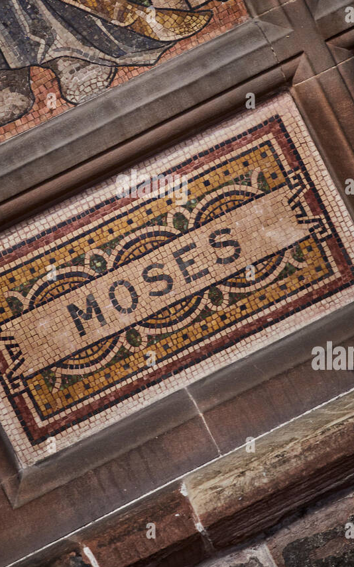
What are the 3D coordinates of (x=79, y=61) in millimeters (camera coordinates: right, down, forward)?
(-545, -1248, 3420)

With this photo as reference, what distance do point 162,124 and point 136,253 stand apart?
0.75 metres

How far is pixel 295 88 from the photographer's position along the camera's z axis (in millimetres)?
3537

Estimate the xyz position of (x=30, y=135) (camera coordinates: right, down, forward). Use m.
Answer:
(-0.82, -0.83, 3.43)

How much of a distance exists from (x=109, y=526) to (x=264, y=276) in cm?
159

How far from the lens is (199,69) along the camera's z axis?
343 cm

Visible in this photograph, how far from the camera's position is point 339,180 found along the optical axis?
3.63 metres

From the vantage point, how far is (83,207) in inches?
140

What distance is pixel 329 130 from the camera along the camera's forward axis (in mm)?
3579

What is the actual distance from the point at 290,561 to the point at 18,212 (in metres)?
2.35

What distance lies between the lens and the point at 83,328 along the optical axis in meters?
3.62

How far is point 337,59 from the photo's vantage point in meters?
3.52

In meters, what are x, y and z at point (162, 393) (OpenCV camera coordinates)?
(-0.09, 0.63, 3.69)

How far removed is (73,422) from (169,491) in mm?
662

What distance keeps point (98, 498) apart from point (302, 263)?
69.4 inches

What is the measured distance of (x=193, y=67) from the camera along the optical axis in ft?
11.3

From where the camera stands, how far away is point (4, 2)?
11.0ft

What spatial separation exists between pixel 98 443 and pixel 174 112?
1.92 meters
